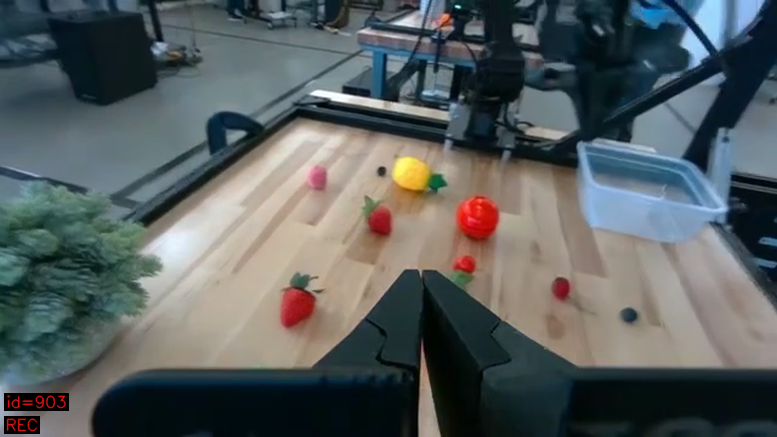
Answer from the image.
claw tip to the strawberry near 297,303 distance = 27.7 centimetres.
